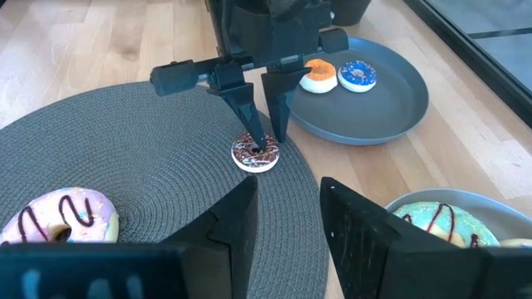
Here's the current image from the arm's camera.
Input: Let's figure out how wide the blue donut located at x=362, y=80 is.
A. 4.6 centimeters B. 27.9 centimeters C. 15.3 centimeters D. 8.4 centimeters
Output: A.
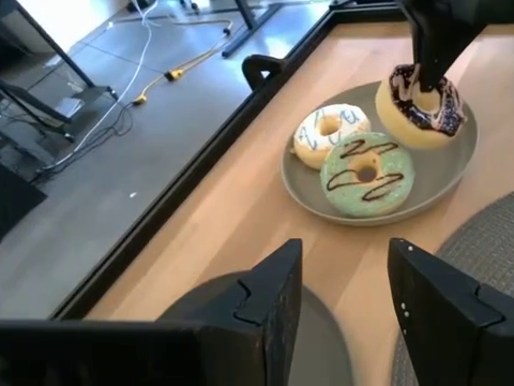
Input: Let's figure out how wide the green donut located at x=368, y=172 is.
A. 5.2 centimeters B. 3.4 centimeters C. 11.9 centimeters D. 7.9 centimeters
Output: D.
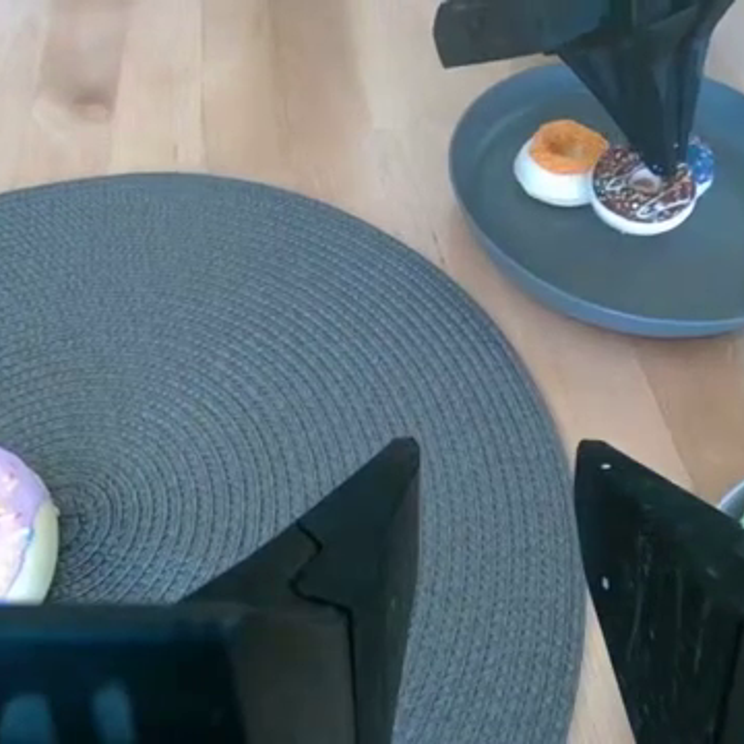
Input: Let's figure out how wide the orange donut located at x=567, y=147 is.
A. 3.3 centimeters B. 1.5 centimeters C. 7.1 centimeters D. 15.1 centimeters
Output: A.
